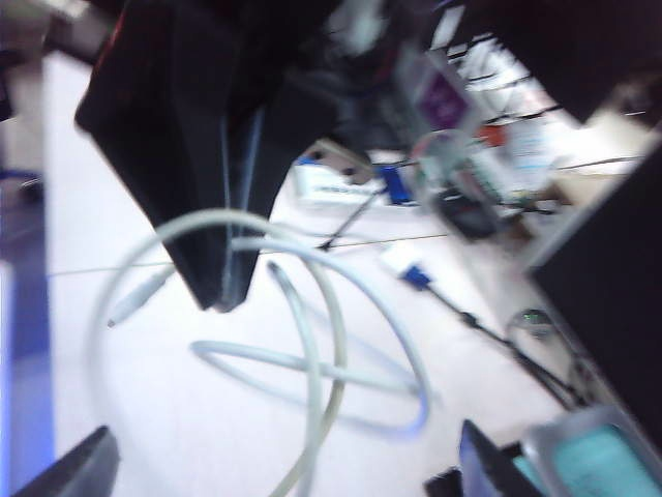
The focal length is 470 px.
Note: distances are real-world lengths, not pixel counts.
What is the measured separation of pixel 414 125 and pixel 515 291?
362mm

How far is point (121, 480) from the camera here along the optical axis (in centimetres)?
40.9

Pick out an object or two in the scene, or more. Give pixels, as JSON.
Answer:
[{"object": "white charging cable", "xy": [310, 362]}]

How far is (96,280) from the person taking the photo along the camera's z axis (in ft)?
1.731

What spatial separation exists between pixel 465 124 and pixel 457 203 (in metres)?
0.126

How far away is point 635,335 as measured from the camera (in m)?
0.375

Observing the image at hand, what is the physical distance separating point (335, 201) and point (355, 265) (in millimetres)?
108

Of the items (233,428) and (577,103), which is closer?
(233,428)

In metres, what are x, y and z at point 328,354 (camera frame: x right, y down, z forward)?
(-0.010, 0.127, 0.554)

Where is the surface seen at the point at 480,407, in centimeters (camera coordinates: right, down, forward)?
(17.3, 19.3, 56.9)

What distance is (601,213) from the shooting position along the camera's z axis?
1.284ft

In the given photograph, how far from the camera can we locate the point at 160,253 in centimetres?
57.7

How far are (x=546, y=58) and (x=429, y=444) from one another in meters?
0.607

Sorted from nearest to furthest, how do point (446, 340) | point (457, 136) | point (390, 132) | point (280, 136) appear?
point (280, 136) → point (446, 340) → point (457, 136) → point (390, 132)

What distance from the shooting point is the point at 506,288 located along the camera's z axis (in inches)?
28.38

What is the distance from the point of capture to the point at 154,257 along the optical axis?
571mm

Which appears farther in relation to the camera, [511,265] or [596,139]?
[596,139]

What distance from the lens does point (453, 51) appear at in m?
0.861
